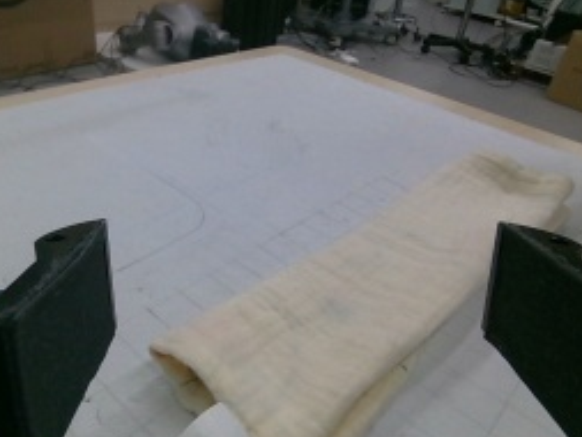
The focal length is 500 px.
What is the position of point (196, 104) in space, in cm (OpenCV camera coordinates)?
(-8.7, -10.4, 45.4)

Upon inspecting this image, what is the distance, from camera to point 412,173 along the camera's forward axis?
39.5 cm

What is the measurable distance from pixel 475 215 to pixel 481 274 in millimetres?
76

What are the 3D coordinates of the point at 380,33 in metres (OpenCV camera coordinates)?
(0.607, -1.268, 3.488)

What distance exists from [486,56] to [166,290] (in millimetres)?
3519

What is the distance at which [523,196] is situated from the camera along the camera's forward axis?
0.356 meters

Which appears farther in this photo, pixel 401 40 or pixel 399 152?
pixel 401 40

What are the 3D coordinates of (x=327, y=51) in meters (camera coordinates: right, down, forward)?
(0.225, -1.047, 3.175)

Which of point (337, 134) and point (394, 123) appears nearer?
point (337, 134)

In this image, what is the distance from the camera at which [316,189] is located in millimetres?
351

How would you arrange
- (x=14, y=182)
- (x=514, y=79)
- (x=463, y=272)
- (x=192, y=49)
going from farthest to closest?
(x=514, y=79)
(x=192, y=49)
(x=14, y=182)
(x=463, y=272)

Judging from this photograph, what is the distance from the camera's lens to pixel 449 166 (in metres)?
0.365

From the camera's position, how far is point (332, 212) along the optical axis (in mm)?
329

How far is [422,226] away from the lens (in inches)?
11.58

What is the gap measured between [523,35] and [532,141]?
340.9 centimetres

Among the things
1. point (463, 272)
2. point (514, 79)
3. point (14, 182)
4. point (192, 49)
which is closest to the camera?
point (463, 272)

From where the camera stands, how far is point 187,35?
7.925 feet

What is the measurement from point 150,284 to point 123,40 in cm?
259.8

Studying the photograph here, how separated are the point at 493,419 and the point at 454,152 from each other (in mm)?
275

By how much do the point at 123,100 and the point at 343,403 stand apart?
1.147 ft

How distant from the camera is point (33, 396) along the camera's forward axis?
65 millimetres

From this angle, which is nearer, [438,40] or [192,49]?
[192,49]

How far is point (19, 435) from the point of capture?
6.4 centimetres
